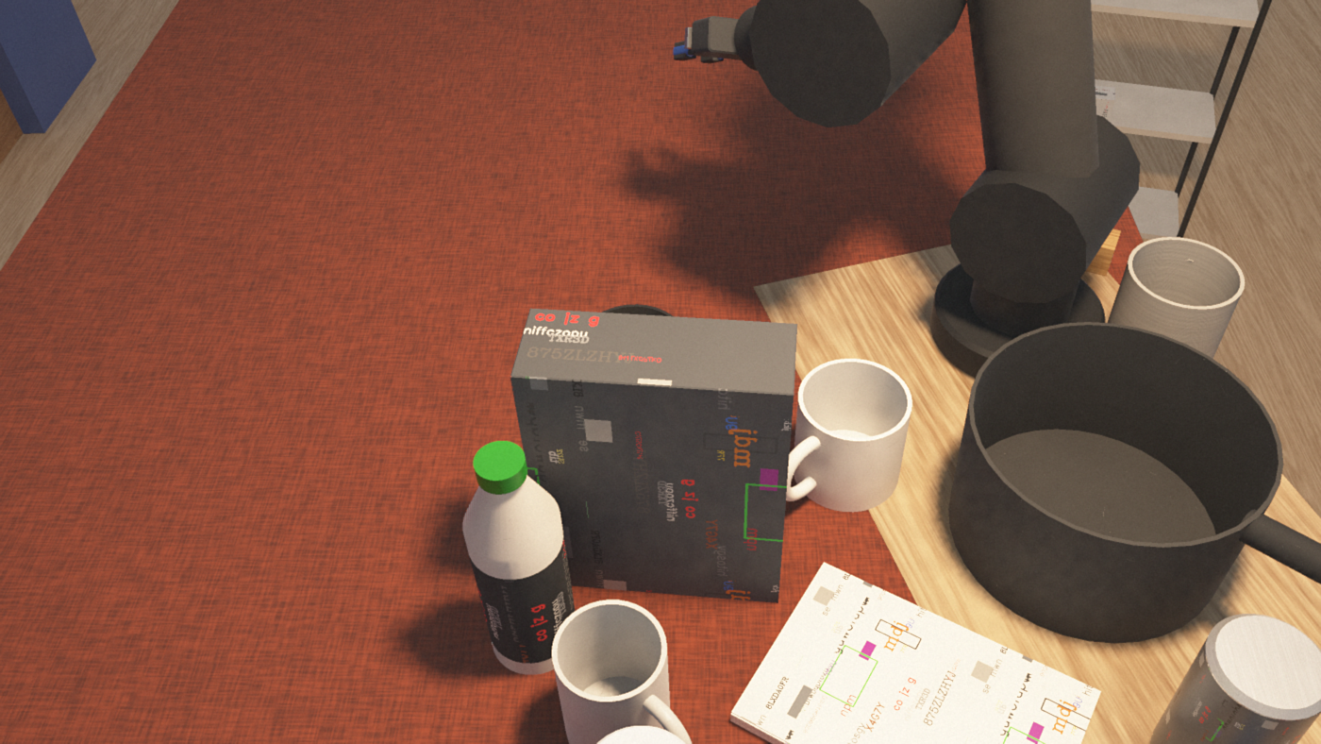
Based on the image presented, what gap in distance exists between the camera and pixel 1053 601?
76.5 cm

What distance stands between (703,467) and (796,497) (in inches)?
6.07

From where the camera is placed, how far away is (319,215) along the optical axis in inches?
45.01

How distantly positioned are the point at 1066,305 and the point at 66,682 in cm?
79.6

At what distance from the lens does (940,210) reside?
111.8cm

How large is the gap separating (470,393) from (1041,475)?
1.525 feet

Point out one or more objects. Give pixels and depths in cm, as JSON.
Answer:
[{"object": "box", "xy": [661, 447], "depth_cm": 70.3}, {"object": "bottle", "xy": [517, 559], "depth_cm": 68.3}]

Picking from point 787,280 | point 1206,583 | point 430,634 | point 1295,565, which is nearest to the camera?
point 1295,565

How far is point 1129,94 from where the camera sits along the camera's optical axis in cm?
224.5

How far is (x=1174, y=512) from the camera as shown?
0.849m

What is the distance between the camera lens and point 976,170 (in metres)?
1.161

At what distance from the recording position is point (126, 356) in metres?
1.010

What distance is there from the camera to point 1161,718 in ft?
2.346

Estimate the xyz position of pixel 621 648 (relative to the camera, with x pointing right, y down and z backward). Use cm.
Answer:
(-2.5, 17.9, -74.4)

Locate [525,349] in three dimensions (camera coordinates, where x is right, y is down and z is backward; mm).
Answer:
(-82, -13, -689)

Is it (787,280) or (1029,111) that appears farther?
(787,280)

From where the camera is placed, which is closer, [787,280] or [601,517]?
[601,517]

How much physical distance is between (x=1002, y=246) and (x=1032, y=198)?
5.2 cm
